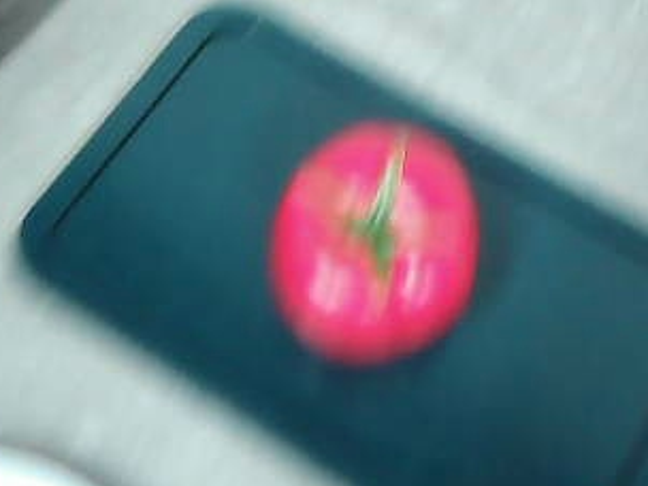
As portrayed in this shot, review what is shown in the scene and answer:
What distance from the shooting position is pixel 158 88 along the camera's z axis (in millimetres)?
416

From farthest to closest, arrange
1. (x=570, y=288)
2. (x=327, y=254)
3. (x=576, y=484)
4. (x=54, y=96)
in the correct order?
(x=54, y=96) → (x=570, y=288) → (x=576, y=484) → (x=327, y=254)

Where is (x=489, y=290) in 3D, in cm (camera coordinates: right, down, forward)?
(6.7, 1.9, 38.9)

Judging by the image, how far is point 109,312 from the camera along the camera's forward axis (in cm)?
38.3

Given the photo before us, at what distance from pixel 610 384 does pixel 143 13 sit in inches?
10.12

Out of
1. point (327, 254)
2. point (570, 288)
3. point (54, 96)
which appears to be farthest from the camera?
point (54, 96)

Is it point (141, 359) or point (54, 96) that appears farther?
point (54, 96)

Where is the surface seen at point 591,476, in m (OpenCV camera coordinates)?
(0.101, 0.088, 0.364)

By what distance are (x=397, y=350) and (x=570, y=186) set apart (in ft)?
0.37

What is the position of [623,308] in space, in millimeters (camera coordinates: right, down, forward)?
(121, 26, 387)

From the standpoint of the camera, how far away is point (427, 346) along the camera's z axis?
38.0 centimetres

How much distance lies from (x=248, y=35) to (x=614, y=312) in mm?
197

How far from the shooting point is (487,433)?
0.37m

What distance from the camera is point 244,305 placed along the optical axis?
385 millimetres

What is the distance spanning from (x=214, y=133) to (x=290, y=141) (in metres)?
0.03

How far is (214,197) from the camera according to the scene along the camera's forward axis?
0.40 meters

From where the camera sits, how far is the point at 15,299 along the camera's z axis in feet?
1.28

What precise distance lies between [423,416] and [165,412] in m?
0.10

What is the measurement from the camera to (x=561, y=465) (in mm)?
365

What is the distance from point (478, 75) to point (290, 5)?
0.299 feet

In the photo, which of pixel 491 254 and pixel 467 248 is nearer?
pixel 467 248

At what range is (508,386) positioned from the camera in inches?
14.78

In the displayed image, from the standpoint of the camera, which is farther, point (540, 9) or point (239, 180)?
point (540, 9)
